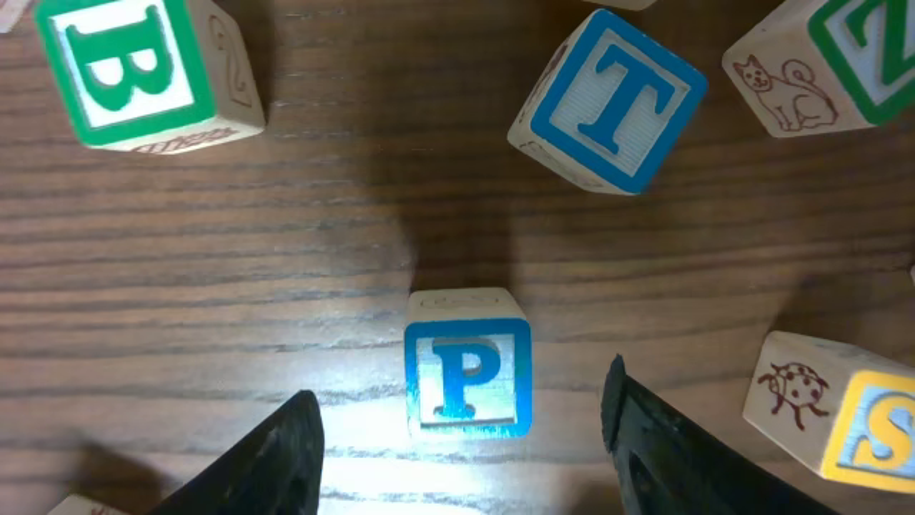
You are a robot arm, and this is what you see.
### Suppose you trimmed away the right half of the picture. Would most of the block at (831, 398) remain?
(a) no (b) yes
(a) no

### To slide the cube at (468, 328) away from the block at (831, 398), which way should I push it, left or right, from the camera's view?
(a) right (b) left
(b) left

